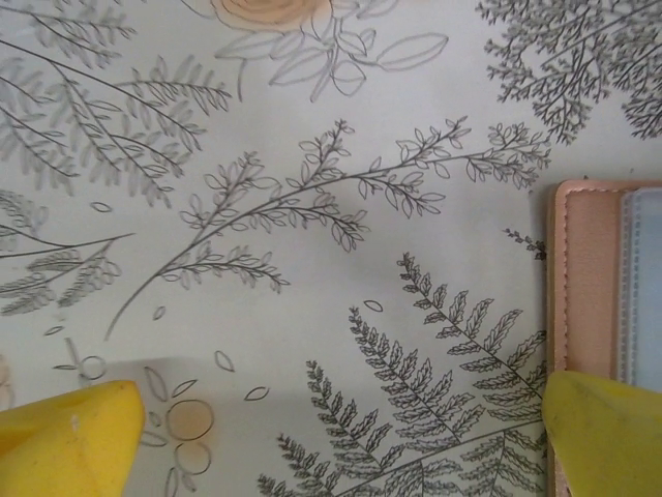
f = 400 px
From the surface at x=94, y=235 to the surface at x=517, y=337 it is 11.8 centimeters.
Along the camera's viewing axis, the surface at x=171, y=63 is 11.3 centimeters out.
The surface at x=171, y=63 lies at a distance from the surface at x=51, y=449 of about 9.8 centimeters.
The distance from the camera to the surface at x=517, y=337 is 10.6 centimeters.
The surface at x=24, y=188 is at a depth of 11.3 centimeters.
